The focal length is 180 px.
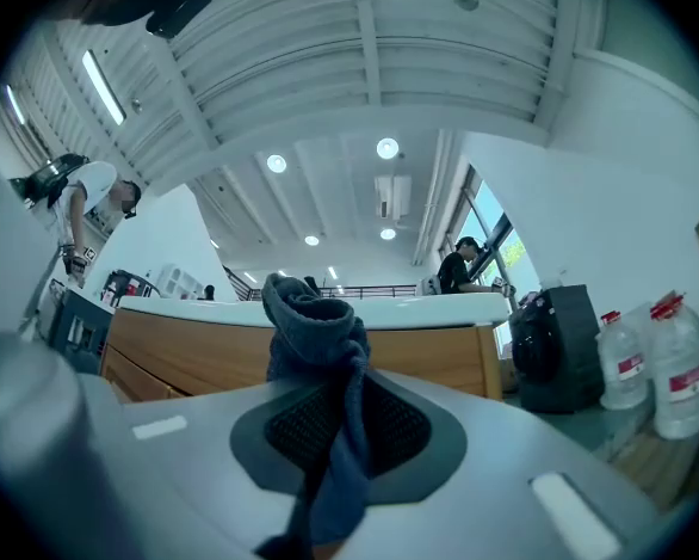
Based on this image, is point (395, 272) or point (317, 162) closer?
point (317, 162)

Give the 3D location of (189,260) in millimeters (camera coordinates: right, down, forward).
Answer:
(-3649, -445, 3326)

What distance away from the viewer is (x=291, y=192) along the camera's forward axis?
618.5cm

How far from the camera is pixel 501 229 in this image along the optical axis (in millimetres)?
2574

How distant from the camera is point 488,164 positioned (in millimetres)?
2351

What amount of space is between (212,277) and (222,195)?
3797 millimetres

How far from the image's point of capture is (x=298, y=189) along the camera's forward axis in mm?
6046

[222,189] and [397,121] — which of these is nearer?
[397,121]

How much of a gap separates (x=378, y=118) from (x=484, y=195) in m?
3.198

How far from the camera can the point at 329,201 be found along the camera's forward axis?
6.272 meters

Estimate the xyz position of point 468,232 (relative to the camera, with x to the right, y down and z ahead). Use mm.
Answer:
(3059, -1248, 4067)

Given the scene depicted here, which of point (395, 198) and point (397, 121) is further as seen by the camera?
point (395, 198)

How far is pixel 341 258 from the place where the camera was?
7.744 metres

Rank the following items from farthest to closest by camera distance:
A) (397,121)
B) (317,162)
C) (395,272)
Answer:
(395,272) → (317,162) → (397,121)

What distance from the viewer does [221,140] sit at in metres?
1.637

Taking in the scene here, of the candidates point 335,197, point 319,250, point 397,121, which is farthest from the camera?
point 319,250

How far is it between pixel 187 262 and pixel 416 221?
6.896 meters

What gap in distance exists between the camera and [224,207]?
6267mm

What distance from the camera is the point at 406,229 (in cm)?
654.9

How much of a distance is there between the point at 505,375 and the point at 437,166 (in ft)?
14.808

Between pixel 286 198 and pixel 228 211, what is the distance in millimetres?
2653

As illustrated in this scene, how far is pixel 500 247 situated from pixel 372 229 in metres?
4.948

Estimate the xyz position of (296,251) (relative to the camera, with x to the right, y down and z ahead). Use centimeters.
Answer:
(-247.0, -133.5, 817.0)
